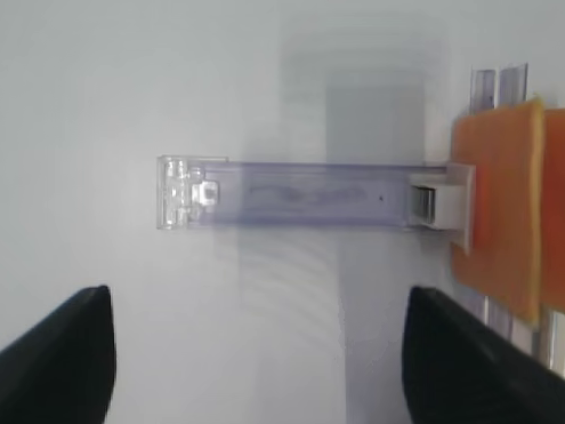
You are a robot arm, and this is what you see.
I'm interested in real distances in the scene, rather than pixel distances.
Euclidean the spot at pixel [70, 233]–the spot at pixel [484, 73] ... 23.7 centimeters
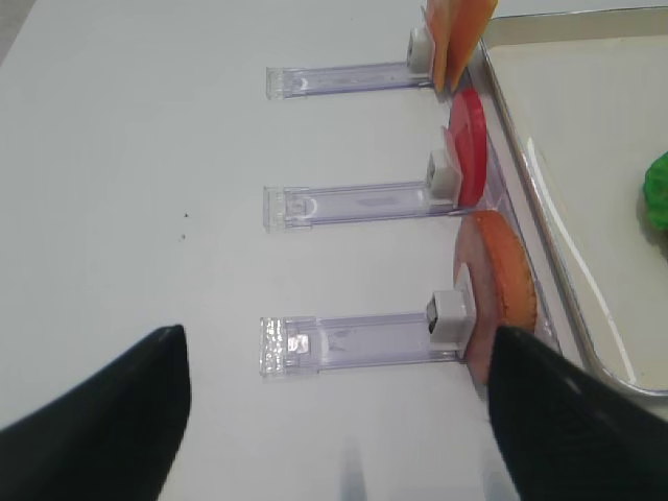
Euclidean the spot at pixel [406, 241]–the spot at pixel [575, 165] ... 15.3 centimeters
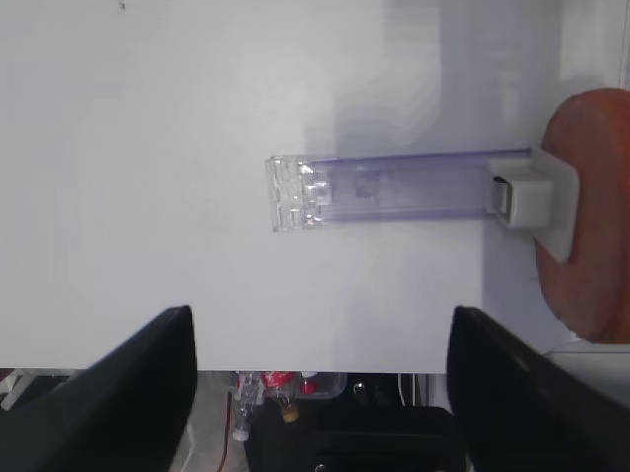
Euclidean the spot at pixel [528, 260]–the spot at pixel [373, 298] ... 8.2 centimeters
